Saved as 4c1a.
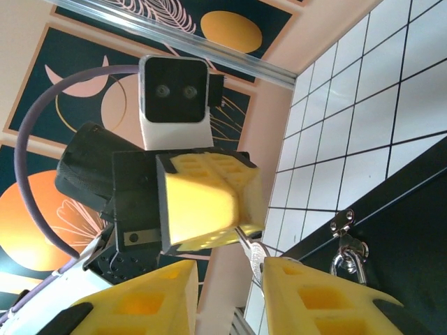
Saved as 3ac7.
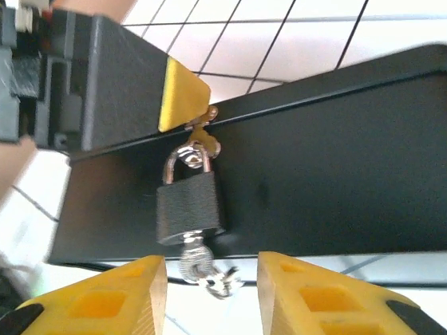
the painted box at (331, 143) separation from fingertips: 7.7 centimetres.
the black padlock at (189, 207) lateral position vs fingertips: 0.9 centimetres left.
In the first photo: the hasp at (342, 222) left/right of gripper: Right.
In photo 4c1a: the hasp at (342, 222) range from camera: 17.0 centimetres.
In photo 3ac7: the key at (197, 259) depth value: 13.6 centimetres.
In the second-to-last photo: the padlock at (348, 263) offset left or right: 6.9 centimetres right.
